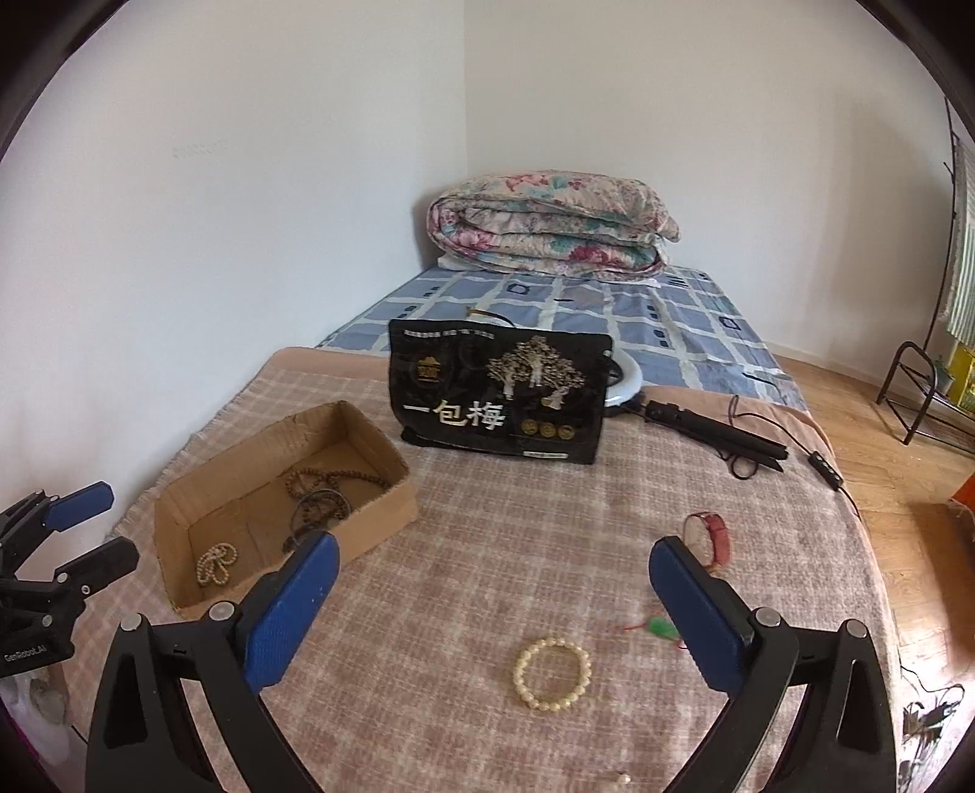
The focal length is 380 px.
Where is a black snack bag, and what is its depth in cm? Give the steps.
Pixel: (479, 387)
Endpoints: (389, 379), (603, 400)
Size in pixels = sqrt((603 - 389)**2 + (400 - 379)**2) = 215 px
Real size ~ 23.4 cm
Distance = focal length * real size / size in pixels = 380 * 23.4 / 215 = 41.4 cm
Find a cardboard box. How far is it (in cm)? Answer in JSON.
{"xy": [235, 499], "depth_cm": 35.9}
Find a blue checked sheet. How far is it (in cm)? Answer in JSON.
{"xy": [682, 329], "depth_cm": 76.5}
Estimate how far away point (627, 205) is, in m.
0.858
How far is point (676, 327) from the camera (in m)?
0.778
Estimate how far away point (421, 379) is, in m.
0.405
